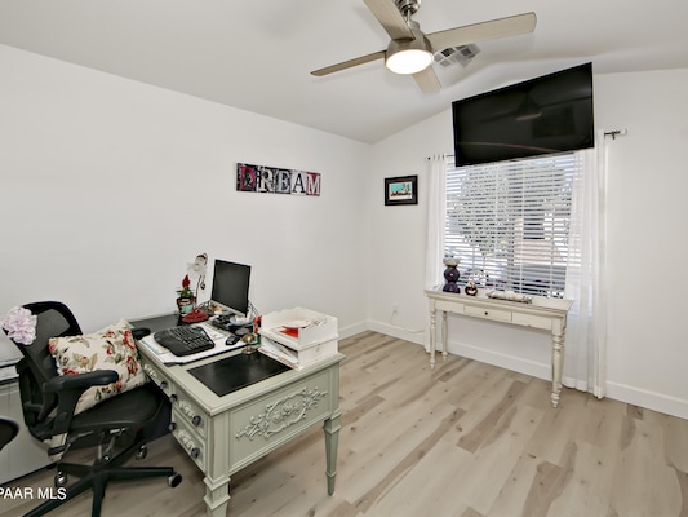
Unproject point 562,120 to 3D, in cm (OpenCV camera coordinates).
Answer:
(175, -110, 259)

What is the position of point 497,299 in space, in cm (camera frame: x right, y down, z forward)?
(136, 36, 288)

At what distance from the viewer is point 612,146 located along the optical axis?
254 cm

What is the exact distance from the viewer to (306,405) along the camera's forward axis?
1562 mm

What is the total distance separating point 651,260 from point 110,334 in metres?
3.65

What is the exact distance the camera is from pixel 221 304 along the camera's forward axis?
2.34 m

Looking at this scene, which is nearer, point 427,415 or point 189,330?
point 189,330

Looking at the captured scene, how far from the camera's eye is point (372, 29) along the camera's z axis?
2.04 metres

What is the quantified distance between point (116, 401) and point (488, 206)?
3220 mm

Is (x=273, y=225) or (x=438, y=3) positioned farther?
(x=273, y=225)

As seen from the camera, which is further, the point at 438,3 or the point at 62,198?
the point at 62,198

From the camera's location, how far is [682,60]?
2.14 metres

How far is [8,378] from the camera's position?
187 cm

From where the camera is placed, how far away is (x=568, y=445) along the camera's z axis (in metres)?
2.09

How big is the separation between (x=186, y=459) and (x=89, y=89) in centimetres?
242

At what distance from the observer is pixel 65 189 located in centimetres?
221

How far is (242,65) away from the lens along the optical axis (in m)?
2.37

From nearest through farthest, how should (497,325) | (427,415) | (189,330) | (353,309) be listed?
1. (189,330)
2. (427,415)
3. (497,325)
4. (353,309)

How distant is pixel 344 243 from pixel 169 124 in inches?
83.3

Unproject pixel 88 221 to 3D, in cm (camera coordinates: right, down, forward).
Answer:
(-168, -24, 230)

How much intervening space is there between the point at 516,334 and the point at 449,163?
1.85 metres

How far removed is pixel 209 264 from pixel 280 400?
1.78 meters

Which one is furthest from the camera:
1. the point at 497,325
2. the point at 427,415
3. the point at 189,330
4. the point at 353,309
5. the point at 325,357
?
the point at 353,309
